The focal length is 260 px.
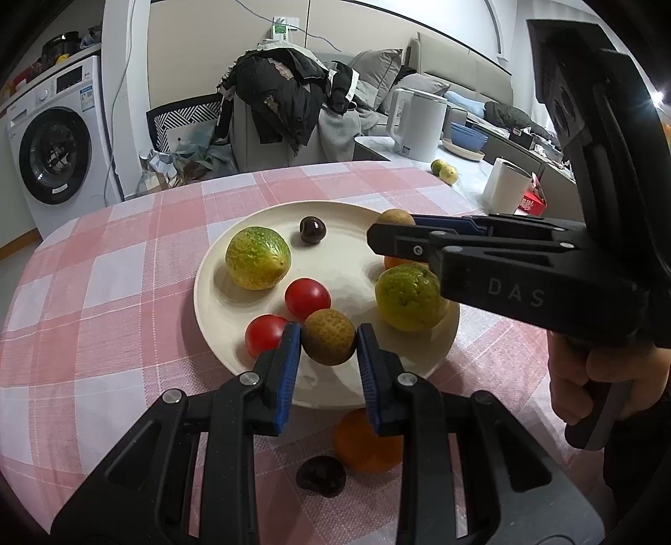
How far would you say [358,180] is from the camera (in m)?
0.371

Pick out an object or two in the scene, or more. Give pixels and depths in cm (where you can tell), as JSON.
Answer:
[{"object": "tablecloth", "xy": [105, 294]}, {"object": "plate", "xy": [336, 218], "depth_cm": 26.5}, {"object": "dark plum", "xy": [313, 230], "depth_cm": 23.7}]

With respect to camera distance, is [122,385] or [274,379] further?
[122,385]

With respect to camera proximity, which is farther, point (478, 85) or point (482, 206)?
point (478, 85)

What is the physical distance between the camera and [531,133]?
2.936 feet

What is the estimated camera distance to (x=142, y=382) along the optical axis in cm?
13.7

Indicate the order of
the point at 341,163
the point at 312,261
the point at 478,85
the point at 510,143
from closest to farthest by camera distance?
the point at 312,261, the point at 341,163, the point at 510,143, the point at 478,85

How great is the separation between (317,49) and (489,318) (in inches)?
78.93

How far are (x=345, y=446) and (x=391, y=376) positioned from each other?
0.197ft

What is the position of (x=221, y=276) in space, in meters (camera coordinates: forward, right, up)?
(0.203, -0.089, -0.011)

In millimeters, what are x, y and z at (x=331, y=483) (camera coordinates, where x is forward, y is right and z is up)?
(98, 2, -114)

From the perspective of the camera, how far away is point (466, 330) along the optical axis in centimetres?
19.3

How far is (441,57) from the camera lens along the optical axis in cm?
169.4

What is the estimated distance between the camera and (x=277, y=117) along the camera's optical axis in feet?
2.793

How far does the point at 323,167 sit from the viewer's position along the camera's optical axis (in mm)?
394

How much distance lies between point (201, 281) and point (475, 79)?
324.7 cm

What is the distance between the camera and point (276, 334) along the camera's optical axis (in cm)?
14.9

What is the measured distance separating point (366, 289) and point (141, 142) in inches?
58.89
